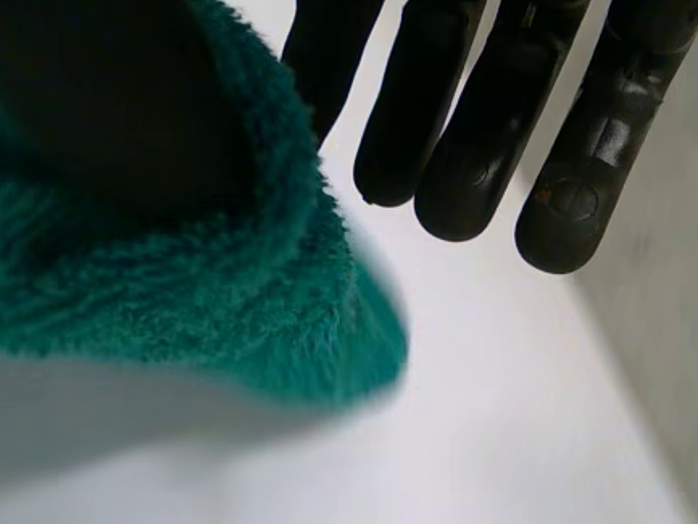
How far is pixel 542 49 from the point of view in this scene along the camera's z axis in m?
0.121

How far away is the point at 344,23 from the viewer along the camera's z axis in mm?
133

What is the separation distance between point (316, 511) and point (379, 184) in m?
0.141

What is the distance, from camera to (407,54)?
0.131 metres

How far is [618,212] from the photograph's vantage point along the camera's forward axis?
1.948 ft

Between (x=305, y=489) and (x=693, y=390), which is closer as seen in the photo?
(x=305, y=489)

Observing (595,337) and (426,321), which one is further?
(595,337)

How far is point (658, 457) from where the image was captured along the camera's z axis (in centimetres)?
58.0

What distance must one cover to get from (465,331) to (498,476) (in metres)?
0.088

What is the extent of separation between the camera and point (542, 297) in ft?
1.840

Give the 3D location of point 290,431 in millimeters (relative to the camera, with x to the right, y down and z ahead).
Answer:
(-21, 61, 232)

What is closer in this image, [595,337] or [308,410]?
[308,410]

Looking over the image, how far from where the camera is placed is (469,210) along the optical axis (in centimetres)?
12.2

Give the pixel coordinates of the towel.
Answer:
[174, 292]

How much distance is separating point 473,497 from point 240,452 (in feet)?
0.494

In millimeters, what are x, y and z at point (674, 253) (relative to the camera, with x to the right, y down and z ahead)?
(296, -7, 568)

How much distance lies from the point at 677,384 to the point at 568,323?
4.32 inches

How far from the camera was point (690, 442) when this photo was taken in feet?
1.852
